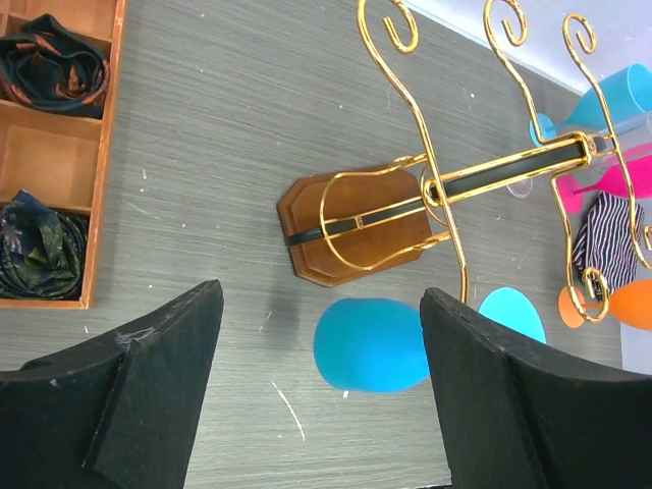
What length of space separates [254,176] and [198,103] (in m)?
0.104

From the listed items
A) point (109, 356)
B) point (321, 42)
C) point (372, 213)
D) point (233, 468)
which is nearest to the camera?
point (109, 356)

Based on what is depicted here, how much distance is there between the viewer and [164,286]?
41.6 cm

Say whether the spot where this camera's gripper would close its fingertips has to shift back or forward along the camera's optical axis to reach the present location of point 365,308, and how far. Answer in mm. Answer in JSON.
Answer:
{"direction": "forward", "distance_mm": 174}

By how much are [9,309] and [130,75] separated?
264 mm

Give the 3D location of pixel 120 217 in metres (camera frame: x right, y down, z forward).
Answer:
(-0.211, -0.030, 0.407)

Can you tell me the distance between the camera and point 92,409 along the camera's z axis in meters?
0.066

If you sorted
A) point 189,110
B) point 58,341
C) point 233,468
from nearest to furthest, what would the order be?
point 58,341 < point 233,468 < point 189,110

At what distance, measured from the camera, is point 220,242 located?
447mm

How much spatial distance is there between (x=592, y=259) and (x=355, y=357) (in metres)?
0.604

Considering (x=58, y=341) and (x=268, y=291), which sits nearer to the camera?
(x=58, y=341)

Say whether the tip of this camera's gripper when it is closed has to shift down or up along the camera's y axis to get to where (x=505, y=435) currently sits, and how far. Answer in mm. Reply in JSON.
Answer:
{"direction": "down", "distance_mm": 21}

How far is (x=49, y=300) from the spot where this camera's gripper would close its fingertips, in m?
0.293

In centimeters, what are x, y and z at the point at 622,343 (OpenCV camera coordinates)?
(56.1, 18.4, 74.6)

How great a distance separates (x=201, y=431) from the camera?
1.345ft

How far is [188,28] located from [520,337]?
510 mm

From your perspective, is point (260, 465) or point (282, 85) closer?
point (260, 465)

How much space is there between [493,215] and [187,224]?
0.471 metres

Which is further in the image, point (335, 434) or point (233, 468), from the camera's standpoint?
point (335, 434)

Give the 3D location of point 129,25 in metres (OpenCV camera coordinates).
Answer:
(-0.218, -0.244, 0.437)

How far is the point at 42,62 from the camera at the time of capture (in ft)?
1.127

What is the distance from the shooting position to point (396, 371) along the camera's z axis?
0.297 meters

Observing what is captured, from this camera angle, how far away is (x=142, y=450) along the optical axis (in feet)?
0.279

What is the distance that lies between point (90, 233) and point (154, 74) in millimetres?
203

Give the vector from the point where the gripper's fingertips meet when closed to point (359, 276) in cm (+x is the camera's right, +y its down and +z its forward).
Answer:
(4.4, 2.2, 36.3)

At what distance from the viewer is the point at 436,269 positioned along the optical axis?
57.6cm

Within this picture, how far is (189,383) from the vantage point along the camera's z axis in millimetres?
115
